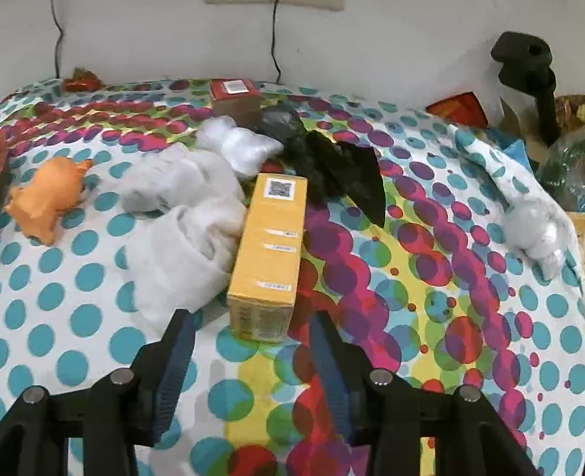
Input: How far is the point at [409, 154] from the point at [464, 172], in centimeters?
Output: ~6.8 cm
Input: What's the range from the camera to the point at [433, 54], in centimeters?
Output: ~31.5 cm
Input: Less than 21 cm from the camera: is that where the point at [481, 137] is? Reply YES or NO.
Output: NO
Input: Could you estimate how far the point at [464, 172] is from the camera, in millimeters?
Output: ~299 mm
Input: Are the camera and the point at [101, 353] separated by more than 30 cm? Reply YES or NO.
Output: NO
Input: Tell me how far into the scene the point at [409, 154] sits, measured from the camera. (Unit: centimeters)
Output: ~30.6 cm
